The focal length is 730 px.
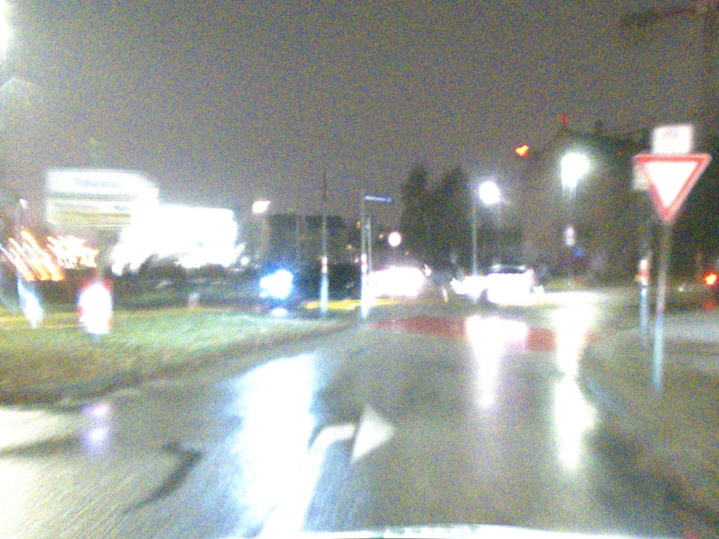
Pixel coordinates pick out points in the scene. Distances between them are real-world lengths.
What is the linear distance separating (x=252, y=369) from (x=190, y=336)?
3363 millimetres

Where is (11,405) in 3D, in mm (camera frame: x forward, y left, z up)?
(8152, 3833, -1424)

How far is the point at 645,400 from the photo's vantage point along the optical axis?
7.62 meters

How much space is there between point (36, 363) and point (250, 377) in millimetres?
2869

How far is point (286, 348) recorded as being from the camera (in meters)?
13.2

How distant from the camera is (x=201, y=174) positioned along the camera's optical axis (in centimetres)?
1281

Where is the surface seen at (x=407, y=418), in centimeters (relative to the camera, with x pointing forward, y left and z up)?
(730, -48, -144)

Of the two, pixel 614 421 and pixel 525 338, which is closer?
pixel 614 421

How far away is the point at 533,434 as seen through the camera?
21.9 ft

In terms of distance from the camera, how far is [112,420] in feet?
23.9

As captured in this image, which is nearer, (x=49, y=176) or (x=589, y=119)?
(x=589, y=119)

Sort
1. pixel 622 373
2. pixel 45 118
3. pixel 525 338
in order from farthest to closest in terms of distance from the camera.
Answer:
pixel 525 338 > pixel 45 118 > pixel 622 373

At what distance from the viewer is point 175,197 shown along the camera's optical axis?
42.2 ft

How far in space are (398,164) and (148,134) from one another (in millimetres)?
25732

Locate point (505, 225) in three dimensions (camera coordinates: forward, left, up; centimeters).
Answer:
(2928, -595, 171)

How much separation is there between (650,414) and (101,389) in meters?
6.26

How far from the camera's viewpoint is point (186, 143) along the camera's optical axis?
42.3ft

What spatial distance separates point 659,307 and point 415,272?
51.6 meters

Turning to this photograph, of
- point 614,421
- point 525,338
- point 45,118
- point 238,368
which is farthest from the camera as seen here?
point 525,338

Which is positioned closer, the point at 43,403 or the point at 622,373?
the point at 43,403

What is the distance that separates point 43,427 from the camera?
7.07m

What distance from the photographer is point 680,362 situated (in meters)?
11.1

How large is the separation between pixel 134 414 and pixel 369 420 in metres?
2.47
